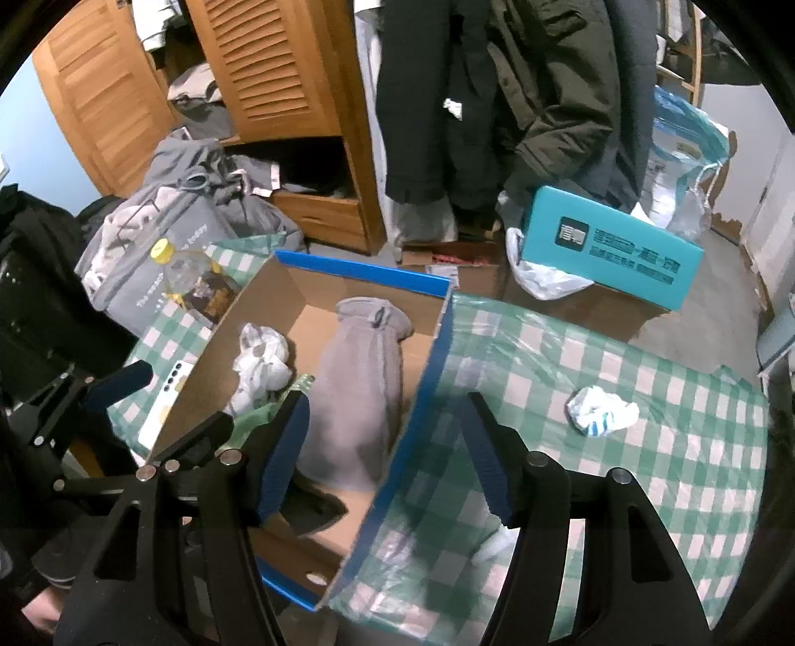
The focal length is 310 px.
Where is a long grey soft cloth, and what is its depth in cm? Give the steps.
Position in the image: (357, 391)
Edges: (312, 386), (400, 400)
Size in the image = sqrt((400 - 312)**2 + (400 - 386)**2) = 89 px
Actual size ~ 9.3 cm
Depth = focal length * actual size / size in the image = 310 * 9.3 / 89 = 32.4 cm
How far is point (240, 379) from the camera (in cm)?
32.6
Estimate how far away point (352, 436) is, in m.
0.28
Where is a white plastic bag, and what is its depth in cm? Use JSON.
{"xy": [261, 366], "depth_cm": 32.7}
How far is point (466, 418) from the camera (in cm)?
11.0
